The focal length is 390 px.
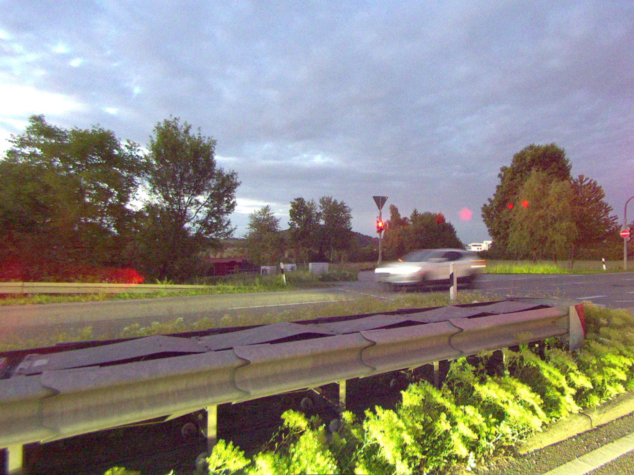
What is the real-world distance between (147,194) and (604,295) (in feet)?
57.9

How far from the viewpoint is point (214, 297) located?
13191 millimetres

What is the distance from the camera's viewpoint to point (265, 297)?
1317 cm

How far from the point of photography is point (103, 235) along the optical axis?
16451 millimetres

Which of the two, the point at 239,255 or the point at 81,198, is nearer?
the point at 81,198

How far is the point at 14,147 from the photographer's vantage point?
15376mm

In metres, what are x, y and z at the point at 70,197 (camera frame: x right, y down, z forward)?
(-9.35, -1.45, 15.22)

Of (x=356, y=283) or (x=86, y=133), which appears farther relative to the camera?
(x=356, y=283)

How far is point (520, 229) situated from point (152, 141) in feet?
98.6

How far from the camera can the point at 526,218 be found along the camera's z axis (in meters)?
32.9

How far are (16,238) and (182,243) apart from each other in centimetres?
611

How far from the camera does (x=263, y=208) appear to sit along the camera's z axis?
75.1 m

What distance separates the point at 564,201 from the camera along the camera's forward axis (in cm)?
3155

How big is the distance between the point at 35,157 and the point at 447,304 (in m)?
16.1

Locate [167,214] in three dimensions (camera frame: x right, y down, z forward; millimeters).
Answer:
(-6863, -1015, 18153)

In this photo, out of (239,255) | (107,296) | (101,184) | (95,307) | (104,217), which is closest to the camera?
(95,307)

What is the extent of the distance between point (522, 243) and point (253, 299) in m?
28.9

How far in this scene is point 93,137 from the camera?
14.4 meters

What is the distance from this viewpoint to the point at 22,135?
52.2 ft

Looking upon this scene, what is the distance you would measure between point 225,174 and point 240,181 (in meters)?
1.08

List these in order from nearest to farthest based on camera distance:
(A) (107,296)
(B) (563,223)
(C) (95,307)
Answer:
1. (C) (95,307)
2. (A) (107,296)
3. (B) (563,223)

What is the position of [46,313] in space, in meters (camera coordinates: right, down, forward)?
(-6.73, 1.82, 9.97)
